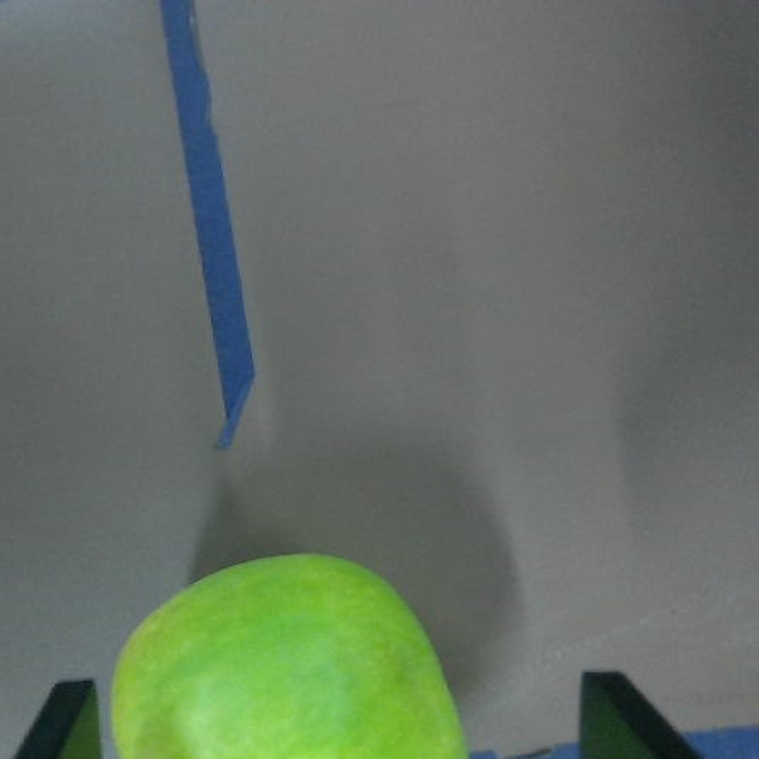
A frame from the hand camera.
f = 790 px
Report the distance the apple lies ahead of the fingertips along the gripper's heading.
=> ~13 mm
